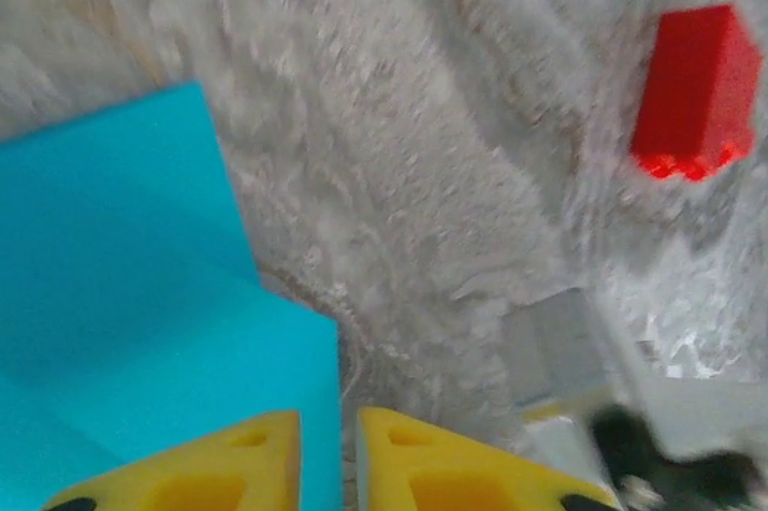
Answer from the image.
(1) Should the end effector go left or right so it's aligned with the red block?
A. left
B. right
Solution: B. right
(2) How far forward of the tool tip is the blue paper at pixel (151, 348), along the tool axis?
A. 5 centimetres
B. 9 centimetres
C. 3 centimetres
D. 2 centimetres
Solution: C. 3 centimetres
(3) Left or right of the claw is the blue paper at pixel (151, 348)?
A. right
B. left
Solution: B. left
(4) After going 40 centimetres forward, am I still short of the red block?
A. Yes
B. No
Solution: B. No
